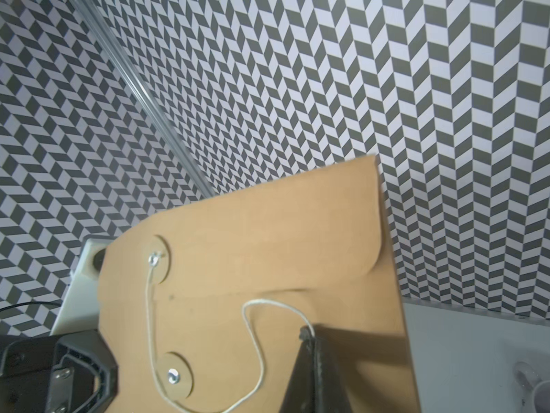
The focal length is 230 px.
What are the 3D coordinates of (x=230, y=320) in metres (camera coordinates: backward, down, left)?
(-0.105, 0.048, 0.020)

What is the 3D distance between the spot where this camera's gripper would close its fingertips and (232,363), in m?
0.035

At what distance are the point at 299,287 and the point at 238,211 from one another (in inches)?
1.62

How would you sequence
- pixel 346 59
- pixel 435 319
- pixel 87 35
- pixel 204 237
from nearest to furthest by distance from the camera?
pixel 204 237 < pixel 346 59 < pixel 435 319 < pixel 87 35

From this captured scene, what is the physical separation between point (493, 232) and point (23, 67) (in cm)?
100.2

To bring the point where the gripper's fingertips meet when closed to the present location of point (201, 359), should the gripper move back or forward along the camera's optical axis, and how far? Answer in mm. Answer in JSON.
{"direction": "forward", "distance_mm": 21}

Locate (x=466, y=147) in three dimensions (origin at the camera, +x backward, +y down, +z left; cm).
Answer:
(-34.1, -8.6, -30.2)

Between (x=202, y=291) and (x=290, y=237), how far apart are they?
5.6cm

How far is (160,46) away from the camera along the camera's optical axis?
609 mm

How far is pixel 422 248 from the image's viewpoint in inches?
19.04

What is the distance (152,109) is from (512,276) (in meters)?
0.976

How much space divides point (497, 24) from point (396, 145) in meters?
0.181

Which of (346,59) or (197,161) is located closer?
(346,59)

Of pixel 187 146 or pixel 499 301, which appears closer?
pixel 499 301

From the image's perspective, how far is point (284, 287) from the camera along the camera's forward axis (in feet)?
0.302

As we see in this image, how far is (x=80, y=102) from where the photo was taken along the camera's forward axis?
0.623 meters

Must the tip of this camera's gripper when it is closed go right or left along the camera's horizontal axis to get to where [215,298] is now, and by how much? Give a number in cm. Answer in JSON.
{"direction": "left", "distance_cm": 4.1}

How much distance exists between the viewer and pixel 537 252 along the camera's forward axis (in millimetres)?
355

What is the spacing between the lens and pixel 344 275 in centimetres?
8.0

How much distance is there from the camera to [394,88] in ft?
1.169

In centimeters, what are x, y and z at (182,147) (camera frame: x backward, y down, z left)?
(-79.9, -18.1, 30.2)

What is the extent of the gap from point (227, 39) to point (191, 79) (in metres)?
0.171

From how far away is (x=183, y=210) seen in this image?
0.127 metres

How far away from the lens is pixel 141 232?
0.150 metres

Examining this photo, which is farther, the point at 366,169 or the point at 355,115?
the point at 355,115

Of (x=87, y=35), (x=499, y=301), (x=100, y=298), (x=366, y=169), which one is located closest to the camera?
(x=366, y=169)

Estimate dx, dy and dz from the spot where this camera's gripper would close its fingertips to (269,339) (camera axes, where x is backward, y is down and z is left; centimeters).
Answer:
(-0.1, -0.3, 1.5)
